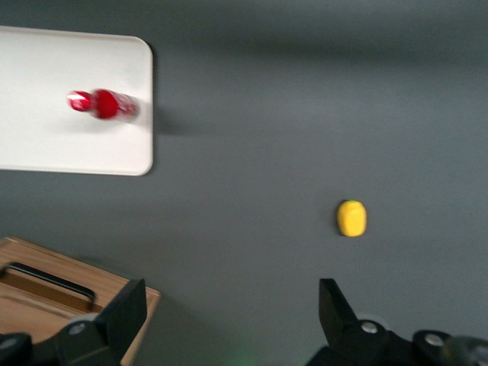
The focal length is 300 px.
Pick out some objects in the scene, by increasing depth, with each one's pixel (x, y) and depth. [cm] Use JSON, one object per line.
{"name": "red bottle", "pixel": [101, 104], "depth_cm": 44.5}
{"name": "wooden drawer box", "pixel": [40, 309], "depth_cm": 46.5}
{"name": "white tray", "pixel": [39, 131], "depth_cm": 58.2}
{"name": "yellow oval object", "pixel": [351, 215], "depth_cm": 60.1}

